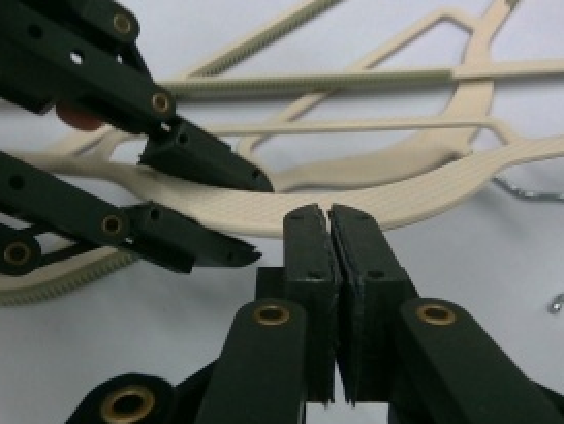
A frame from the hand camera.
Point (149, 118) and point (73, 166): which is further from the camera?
point (73, 166)

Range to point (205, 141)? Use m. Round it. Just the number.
0.13

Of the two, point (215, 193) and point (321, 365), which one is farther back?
point (215, 193)

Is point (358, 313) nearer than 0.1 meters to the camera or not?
yes

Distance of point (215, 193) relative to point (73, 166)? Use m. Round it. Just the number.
0.06

